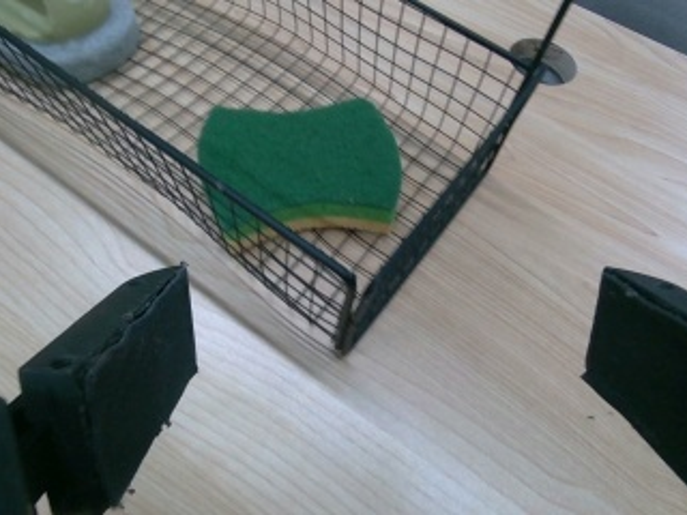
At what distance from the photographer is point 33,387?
5.8 cm

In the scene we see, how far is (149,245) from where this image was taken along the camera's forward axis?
234mm

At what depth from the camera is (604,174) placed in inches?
11.11

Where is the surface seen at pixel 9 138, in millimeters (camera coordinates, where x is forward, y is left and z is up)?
(259, 185, 66)

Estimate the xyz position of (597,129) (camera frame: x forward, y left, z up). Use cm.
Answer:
(30.1, -16.6, 8.3)

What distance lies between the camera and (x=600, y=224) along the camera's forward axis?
264 millimetres

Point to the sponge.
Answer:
[308,162]

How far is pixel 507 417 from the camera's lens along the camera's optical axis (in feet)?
0.68

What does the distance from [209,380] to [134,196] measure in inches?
4.31

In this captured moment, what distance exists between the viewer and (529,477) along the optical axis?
7.72 inches

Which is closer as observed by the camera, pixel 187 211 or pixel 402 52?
pixel 187 211

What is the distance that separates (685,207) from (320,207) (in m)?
0.22

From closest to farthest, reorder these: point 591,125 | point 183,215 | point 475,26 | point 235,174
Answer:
1. point 235,174
2. point 183,215
3. point 591,125
4. point 475,26

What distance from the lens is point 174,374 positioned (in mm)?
85

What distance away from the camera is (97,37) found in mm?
272

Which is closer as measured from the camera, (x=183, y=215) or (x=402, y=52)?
(x=183, y=215)

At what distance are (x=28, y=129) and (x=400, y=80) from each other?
0.22 meters

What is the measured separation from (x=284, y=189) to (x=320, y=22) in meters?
0.17
